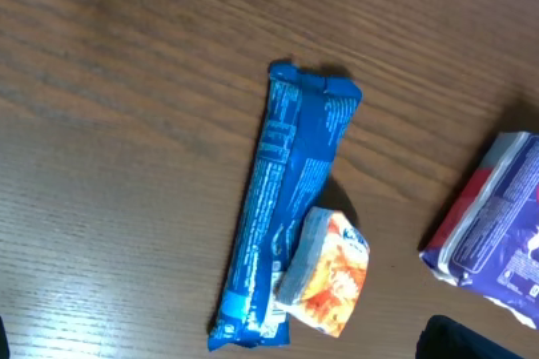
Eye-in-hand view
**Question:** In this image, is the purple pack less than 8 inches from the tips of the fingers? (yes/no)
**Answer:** No.

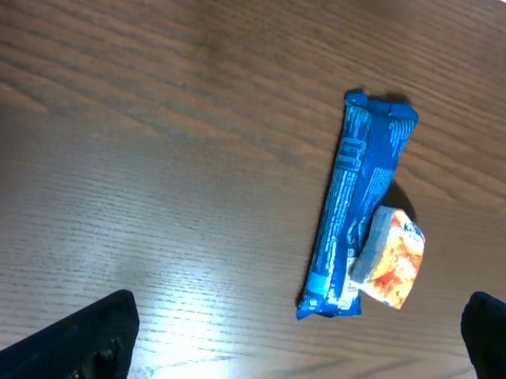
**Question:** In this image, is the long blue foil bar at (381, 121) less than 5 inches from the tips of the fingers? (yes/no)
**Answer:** No.

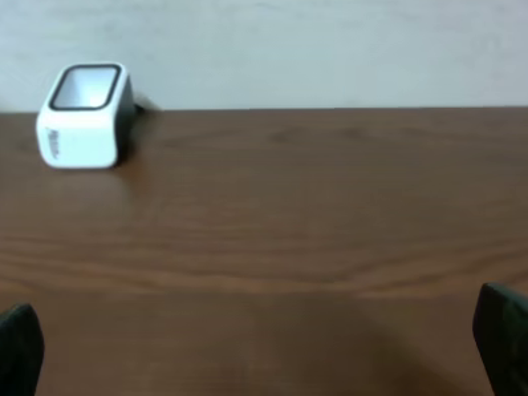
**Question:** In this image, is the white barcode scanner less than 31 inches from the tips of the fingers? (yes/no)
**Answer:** Yes.

